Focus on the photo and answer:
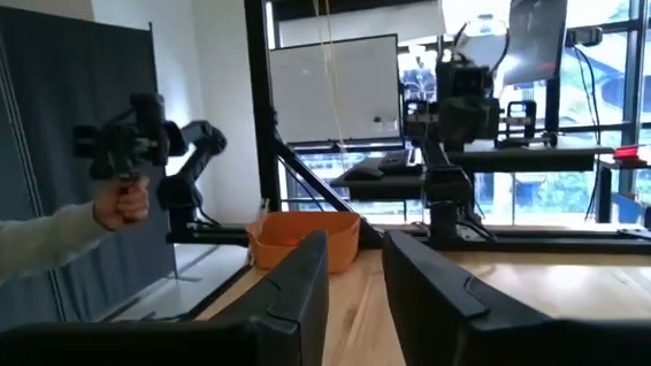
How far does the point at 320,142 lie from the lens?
337.5 centimetres

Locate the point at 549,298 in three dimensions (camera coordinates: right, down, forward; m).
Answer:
(0.317, 0.164, 0.529)

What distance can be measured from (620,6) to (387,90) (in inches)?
78.87

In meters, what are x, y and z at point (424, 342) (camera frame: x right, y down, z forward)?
(0.020, 0.032, 0.075)

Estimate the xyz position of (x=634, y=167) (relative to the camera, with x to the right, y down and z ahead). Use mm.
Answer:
(1657, -84, 1993)

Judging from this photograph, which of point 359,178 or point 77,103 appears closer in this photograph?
point 359,178

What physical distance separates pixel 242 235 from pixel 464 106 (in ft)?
1.848

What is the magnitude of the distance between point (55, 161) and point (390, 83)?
238.8 centimetres

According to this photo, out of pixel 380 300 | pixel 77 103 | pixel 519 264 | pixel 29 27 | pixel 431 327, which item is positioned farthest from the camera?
pixel 77 103

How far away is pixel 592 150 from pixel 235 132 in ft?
9.712

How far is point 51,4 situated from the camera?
2.148 metres

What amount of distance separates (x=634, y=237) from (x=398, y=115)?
8.388 feet

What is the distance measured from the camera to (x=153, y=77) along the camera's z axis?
102.08 inches

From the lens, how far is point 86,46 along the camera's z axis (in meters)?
2.100

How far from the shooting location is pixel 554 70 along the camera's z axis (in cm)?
100.6

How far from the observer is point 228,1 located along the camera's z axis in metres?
3.246

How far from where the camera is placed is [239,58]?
3326 millimetres

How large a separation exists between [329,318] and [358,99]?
286.0 centimetres

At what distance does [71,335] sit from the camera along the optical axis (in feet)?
0.118

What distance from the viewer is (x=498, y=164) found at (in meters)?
1.052

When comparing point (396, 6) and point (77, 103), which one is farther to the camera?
point (396, 6)

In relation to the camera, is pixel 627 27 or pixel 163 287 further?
pixel 627 27

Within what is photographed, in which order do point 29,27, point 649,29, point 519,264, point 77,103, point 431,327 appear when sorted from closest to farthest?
point 431,327 < point 519,264 < point 29,27 < point 77,103 < point 649,29
